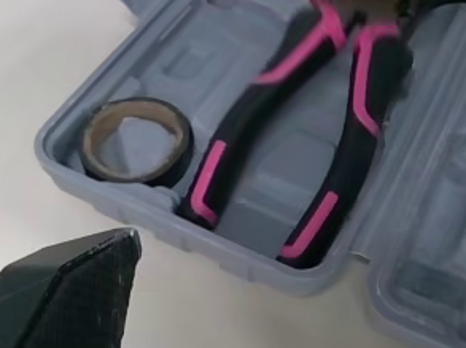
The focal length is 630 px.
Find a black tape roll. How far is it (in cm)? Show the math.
Pixel: (145, 108)
Edge pixels: (82, 136), (193, 145)
Span in pixels = √((193 − 82)² + (145 − 136)²) = 111 px
Actual span ≈ 4.3 cm
Depth = focal length × actual span / span in pixels = 630 × 4.3 / 111 = 24.4 cm
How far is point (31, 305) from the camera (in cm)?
6.8
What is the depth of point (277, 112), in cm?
25.3
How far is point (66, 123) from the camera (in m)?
0.239
